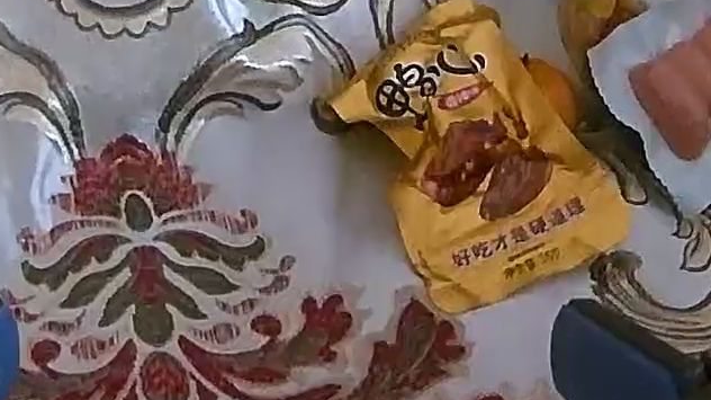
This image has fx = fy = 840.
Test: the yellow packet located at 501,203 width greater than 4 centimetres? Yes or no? Yes
